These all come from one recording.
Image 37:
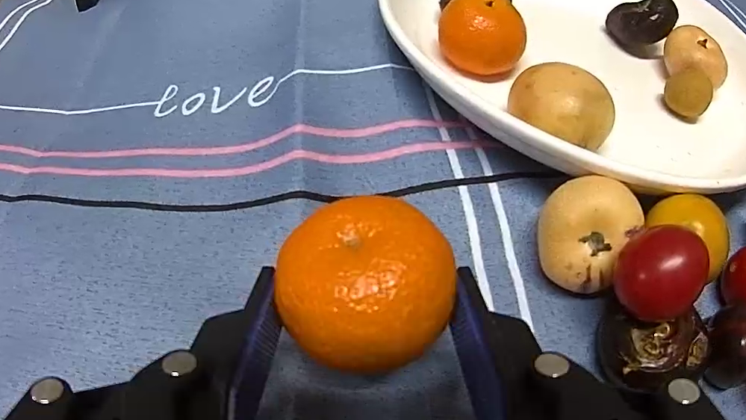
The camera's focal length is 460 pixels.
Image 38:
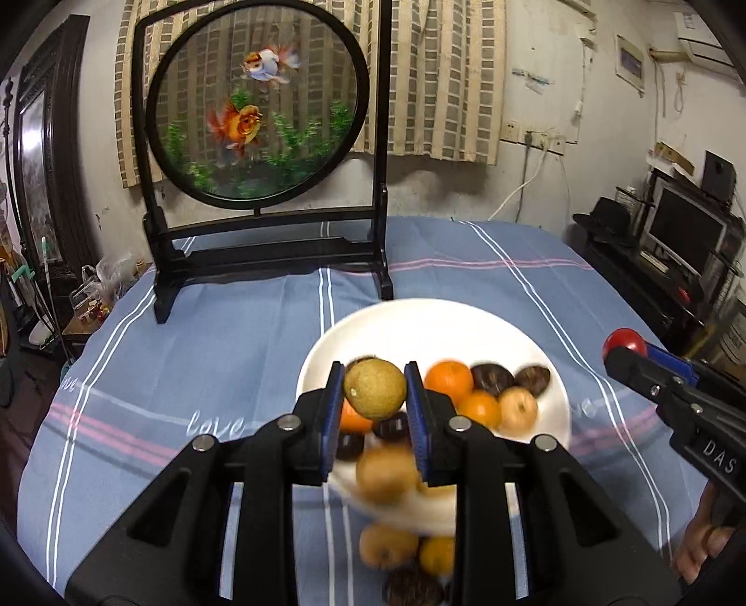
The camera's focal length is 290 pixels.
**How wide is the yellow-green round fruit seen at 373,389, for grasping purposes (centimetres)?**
2.5 cm

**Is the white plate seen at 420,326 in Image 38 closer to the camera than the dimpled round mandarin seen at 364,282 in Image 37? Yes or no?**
no

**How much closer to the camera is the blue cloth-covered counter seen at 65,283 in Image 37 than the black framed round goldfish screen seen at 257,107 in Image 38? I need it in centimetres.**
13.8 cm

